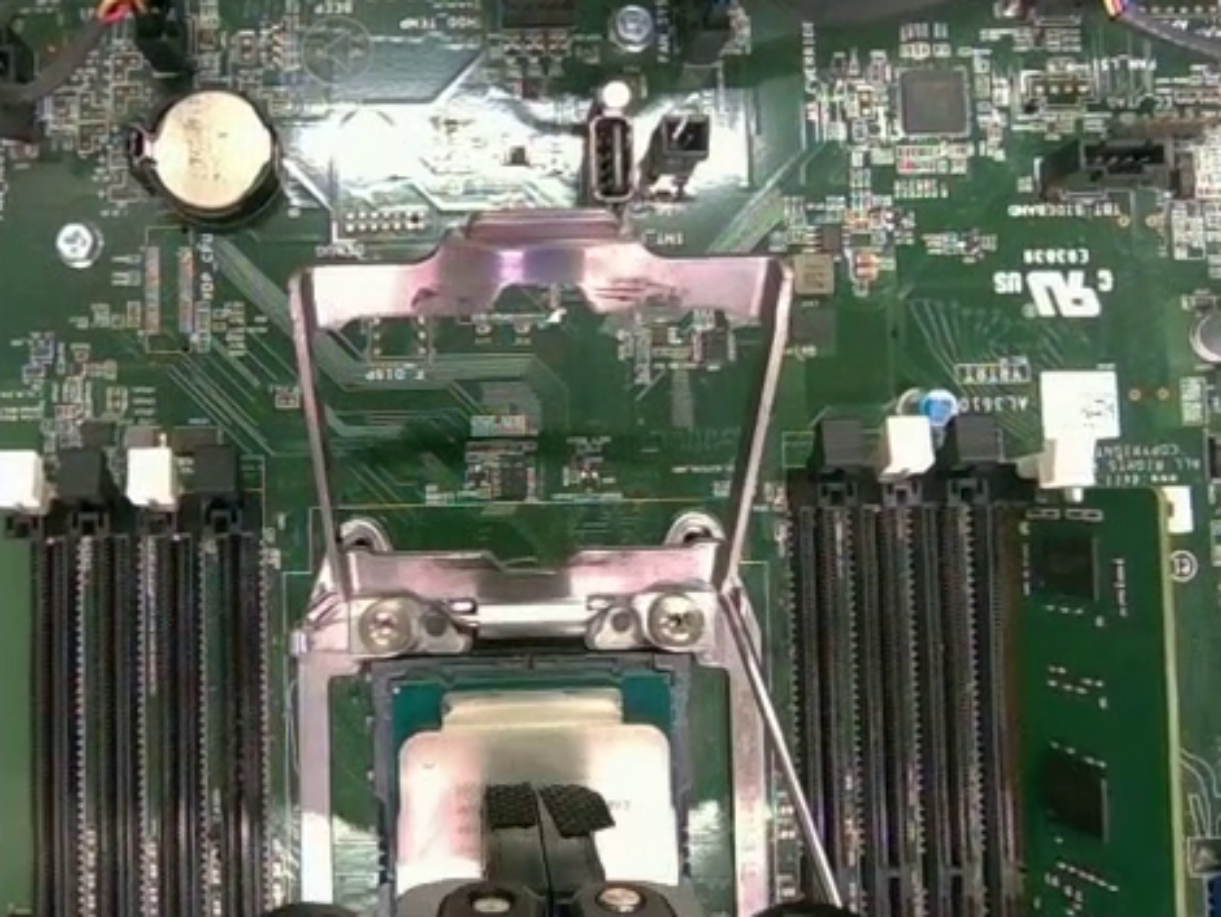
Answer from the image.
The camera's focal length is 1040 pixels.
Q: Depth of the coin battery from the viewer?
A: approx. 16.9 centimeters
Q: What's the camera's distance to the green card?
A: approx. 14.9 centimeters
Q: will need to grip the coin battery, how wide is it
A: approx. 2.3 centimeters
